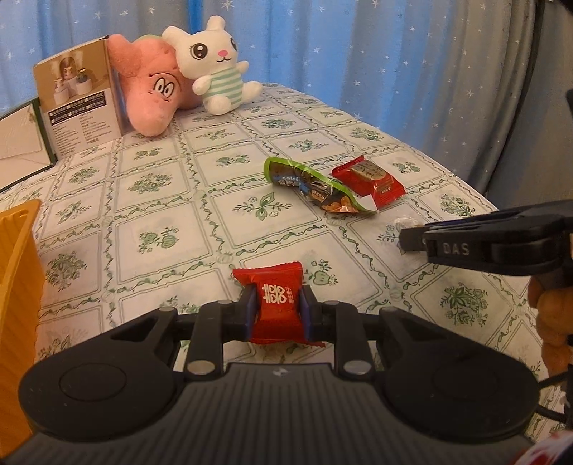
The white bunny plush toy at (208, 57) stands 156 mm high.
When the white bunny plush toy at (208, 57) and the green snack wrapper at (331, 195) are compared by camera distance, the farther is the white bunny plush toy.
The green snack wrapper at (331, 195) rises 32 mm from the table.
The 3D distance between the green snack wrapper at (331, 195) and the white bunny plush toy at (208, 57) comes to 314 mm.
